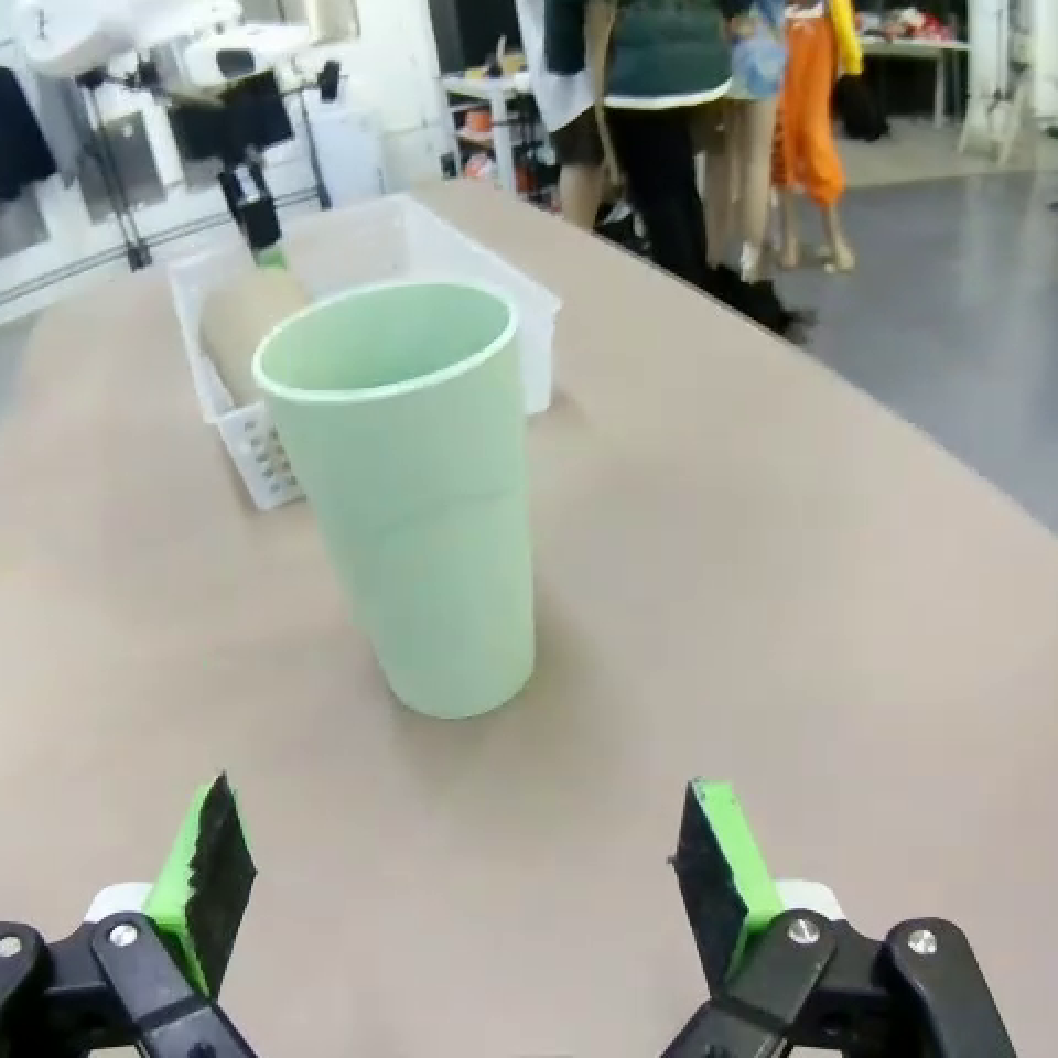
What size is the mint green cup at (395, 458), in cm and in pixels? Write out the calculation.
Physical span ≈ 16.8 cm
Opposite edges: (380, 284), (417, 710)
Span in pixels = √((417 − 380)² + (710 − 284)²) = 428 px
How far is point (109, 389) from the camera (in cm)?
64.1
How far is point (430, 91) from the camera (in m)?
3.730
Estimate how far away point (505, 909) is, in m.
0.257
